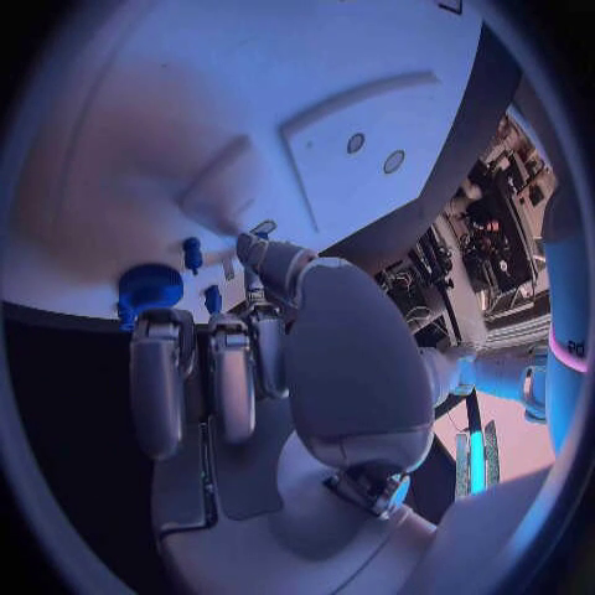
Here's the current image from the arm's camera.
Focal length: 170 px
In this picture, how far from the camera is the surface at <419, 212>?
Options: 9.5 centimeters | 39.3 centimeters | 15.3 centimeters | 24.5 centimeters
24.5 centimeters

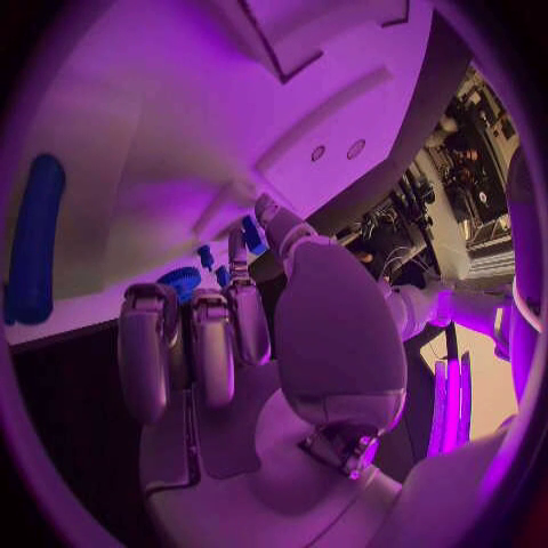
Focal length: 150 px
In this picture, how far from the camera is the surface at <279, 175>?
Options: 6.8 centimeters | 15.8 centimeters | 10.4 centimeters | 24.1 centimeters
10.4 centimeters

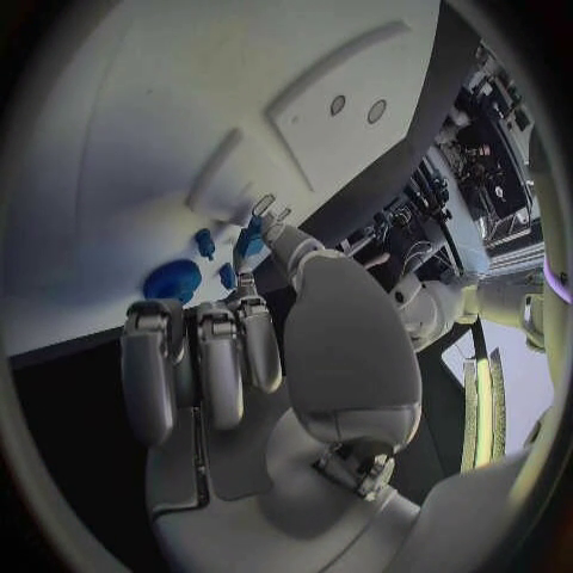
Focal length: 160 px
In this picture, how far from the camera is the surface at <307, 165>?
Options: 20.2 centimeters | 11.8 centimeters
11.8 centimeters

